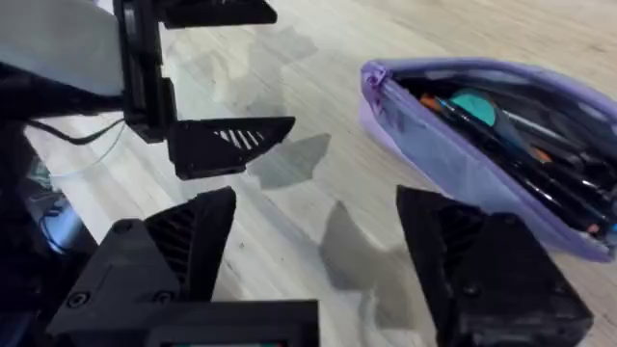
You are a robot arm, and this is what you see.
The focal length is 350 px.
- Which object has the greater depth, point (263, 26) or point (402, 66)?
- point (263, 26)
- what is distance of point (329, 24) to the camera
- 39.3 cm
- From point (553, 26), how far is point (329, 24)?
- 21.3 cm
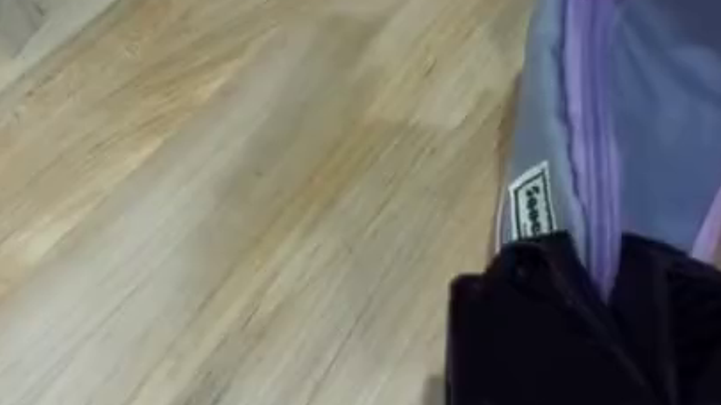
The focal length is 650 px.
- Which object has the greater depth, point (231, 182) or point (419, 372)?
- point (231, 182)
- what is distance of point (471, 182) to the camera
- 29.7 cm
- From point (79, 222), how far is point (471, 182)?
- 17.8 cm
